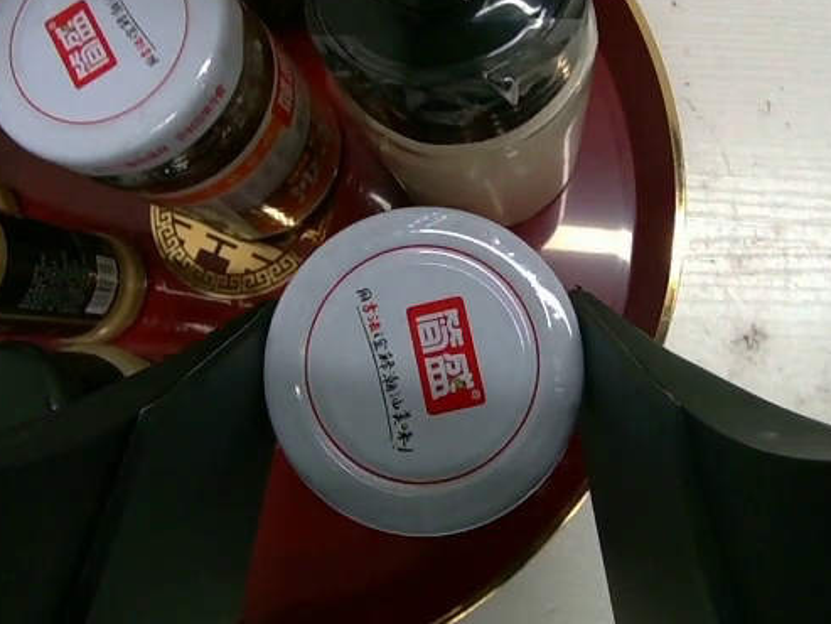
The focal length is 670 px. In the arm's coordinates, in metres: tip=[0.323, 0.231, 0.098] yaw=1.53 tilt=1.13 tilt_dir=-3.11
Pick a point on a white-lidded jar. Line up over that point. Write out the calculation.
White-lidded jar: pixel (422, 361)
Spot straight below the gripper: (427, 310)
Gap right in the picture ≈ 0.006 m
Gap up in the picture ≈ -0.013 m
Picture right, in the arm's axes = (cos(yaw), sin(yaw)) = (cos(1.53), sin(1.53)) = (0.041, 0.999)
Picture up, in the arm's axes = (-sin(yaw), cos(yaw)) = (-0.999, 0.041)
Move = gap right * picture right + gap up * picture up = 0.006 * (0.041, 0.999) + (-0.013) * (-0.999, 0.041) = (0.013, 0.005) m
Target = tip + move = (0.323, 0.231) + (0.013, 0.005) = (0.336, 0.236) m
Distance to move = sqrt(0.013^2 + 0.005^2) = 0.014 m
Lined up to begin with (within 0.02 m)? 0.014 < 0.02, so yes
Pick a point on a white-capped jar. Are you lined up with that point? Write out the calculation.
White-capped jar: pixel (130, 71)
Spot straight below the gripper: (427, 310)
Gap right in the picture ≈ -0.063 m
Gap up in the picture ≈ 0.053 m
Picture right, in the arm's axes = (cos(yaw), sin(yaw)) = (cos(1.53), sin(1.53)) = (0.041, 0.999)
Picture up, in the arm's axes = (-sin(yaw), cos(yaw)) = (-0.999, 0.041)
Move = gap right * picture right + gap up * picture up = -0.063 * (0.041, 0.999) + 0.053 * (-0.999, 0.041) = (-0.056, -0.061) m
Target = tip + move = (0.323, 0.231) + (-0.056, -0.061) = (0.267, 0.170) m
Distance to move = sqrt((-0.056)^2 + (-0.061)^2) = 0.083 m
Lined up (within 0.02 m)? 0.083 >= 0.02, so no
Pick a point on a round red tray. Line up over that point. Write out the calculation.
Round red tray: pixel (321, 565)
Spot straight below the gripper: (427, 310)
Gap right in the picture ≈ -0.050 m
Gap up in the picture ≈ -0.071 m
Picture right, in the arm's axes = (cos(yaw), sin(yaw)) = (cos(1.53), sin(1.53)) = (0.041, 0.999)
Picture up, in the arm's axes = (-sin(yaw), cos(yaw)) = (-0.999, 0.041)
Move = gap right * picture right + gap up * picture up = -0.050 * (0.041, 0.999) + (-0.071) * (-0.999, 0.041) = (0.069, -0.053) m
Target = tip + move = (0.323, 0.231) + (0.069, -0.053) = (0.392, 0.178) m
Distance to move = sqrt(0.069^2 + (-0.053)^2) = 0.087 m
Lined up to begin with (within 0.02 m)? 0.087 >= 0.02, so no
